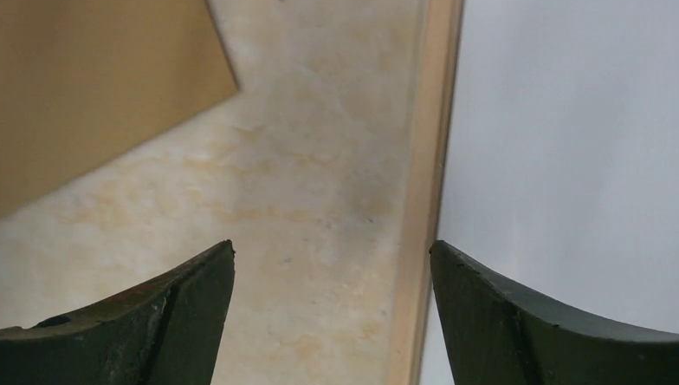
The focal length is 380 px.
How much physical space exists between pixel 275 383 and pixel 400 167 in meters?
0.17

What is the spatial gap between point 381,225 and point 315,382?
120mm

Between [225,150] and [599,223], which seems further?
[225,150]

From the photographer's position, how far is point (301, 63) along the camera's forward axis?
0.25 meters

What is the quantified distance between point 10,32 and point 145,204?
0.19 meters

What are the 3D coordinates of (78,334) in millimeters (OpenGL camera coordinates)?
(-43, -23, -61)

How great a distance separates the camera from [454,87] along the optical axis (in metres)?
0.23

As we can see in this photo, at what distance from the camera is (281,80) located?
0.840ft

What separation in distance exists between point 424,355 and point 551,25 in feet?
0.70

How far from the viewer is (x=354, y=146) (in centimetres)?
24.5

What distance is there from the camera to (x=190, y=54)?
0.27 metres

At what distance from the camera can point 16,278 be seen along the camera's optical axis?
32.2 cm

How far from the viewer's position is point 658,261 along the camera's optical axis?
20.4 centimetres

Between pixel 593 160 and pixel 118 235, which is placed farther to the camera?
pixel 118 235

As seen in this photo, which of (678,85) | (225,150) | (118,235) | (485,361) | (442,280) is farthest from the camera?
(118,235)

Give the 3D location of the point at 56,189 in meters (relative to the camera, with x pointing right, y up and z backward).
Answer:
(-0.233, 0.003, -0.307)

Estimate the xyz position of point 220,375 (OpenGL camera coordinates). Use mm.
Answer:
(-88, -135, -275)

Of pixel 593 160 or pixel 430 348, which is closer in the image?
pixel 593 160

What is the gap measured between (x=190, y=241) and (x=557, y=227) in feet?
0.81

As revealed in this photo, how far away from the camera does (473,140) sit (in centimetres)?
22.7

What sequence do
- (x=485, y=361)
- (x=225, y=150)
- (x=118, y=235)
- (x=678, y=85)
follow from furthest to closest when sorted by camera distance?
(x=118, y=235)
(x=225, y=150)
(x=678, y=85)
(x=485, y=361)

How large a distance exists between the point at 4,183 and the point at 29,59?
0.11 meters

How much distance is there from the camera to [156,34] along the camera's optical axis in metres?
0.28
